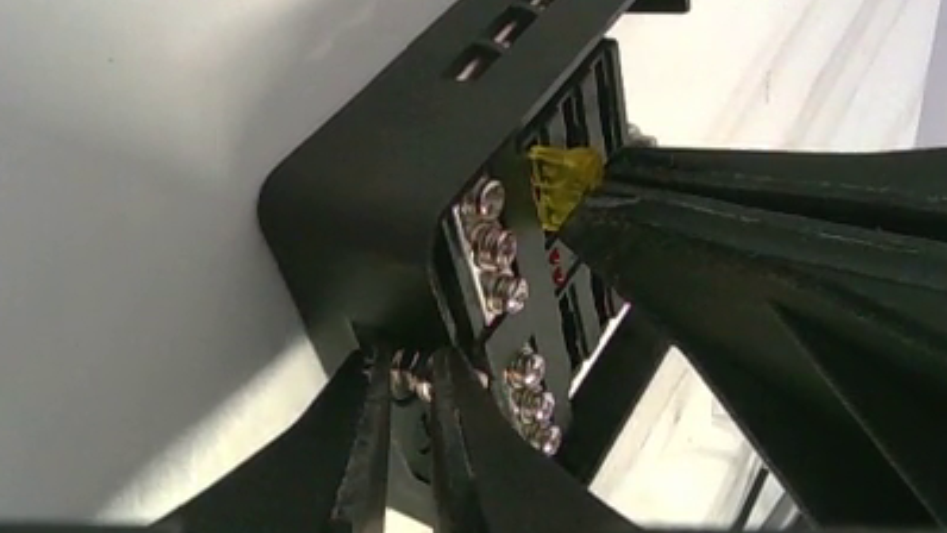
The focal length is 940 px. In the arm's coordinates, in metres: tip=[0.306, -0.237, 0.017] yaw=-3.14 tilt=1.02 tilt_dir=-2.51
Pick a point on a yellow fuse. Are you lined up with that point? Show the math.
Yellow fuse: pixel (567, 174)
Going straight down, the gripper lands at: (368, 356)
Gap right in the image ≈ 0.031 m
Gap up in the image ≈ 0.027 m
Image right, in the arm's axes = (cos(yaw), sin(yaw)) = (cos(-3.14), sin(-3.14)) = (-1.000, -0.002)
Image up, in the arm's axes = (-sin(yaw), cos(yaw)) = (0.002, -1.000)
Move = gap right × image right + gap up × image up = 0.031 × (-1.000, -0.002) + 0.027 × (0.002, -1.000) = (-0.031, -0.027) m
New position = tip + move = (0.306, -0.237) + (-0.031, -0.027) = (0.275, -0.264) m
Length of the move = √((-0.031)² + (-0.027)²) = 0.041 m
Lined up (within 0.02 m)? 0.041 ≥ 0.02, so no
